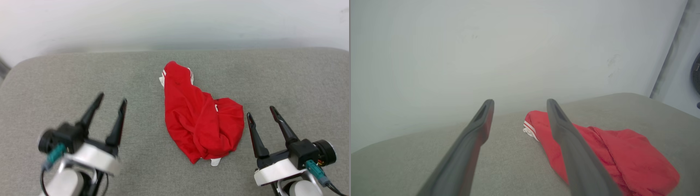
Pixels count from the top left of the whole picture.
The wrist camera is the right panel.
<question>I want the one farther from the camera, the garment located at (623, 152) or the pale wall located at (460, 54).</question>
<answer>pale wall</answer>
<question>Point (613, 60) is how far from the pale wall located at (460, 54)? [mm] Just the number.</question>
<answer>798</answer>
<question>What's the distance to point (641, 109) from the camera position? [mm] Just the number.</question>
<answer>464</answer>
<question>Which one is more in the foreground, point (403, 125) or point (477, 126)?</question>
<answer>point (477, 126)</answer>
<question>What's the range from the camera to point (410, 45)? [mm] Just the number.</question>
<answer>437</answer>
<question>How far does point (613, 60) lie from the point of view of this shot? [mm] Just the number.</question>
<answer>750</answer>
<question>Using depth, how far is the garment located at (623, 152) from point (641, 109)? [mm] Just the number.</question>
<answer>346</answer>
